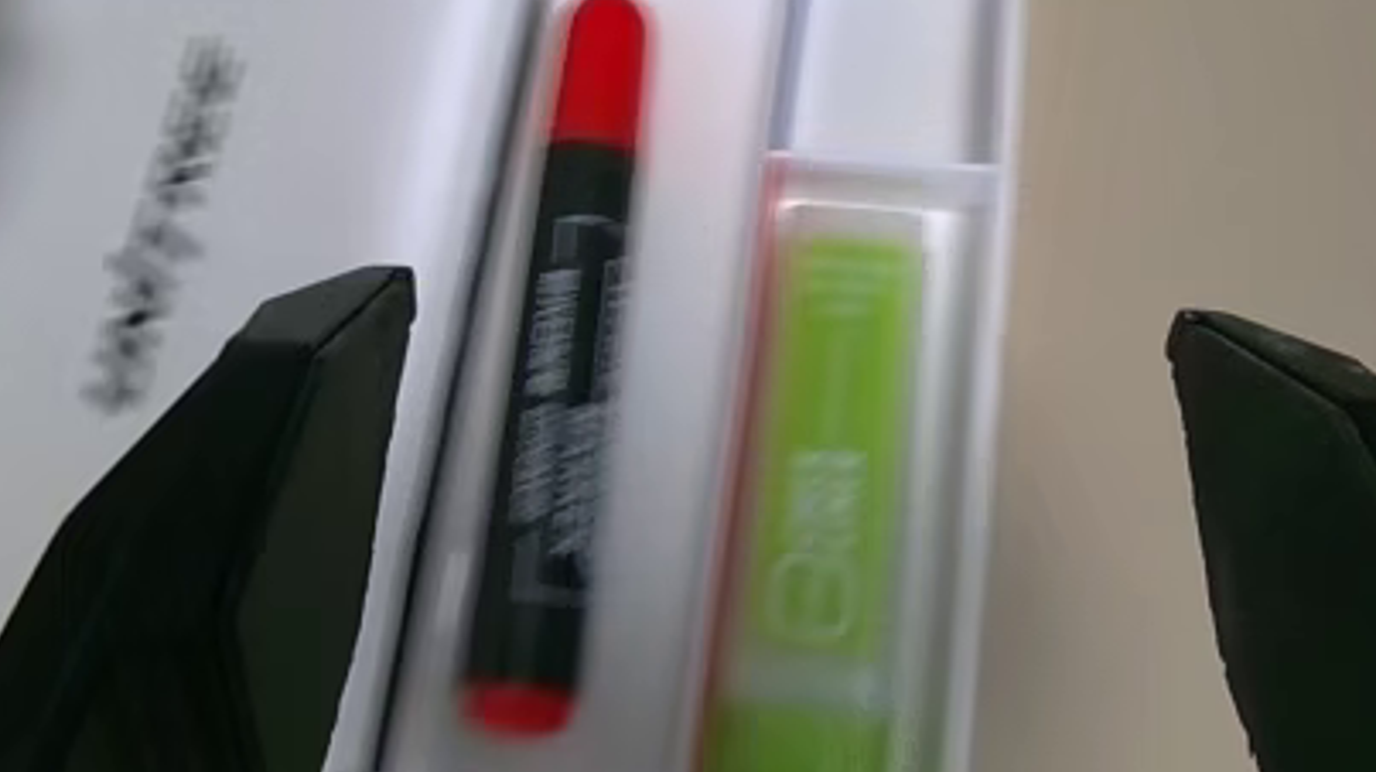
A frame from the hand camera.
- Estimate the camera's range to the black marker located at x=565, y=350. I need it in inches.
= 8
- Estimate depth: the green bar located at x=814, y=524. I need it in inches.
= 8
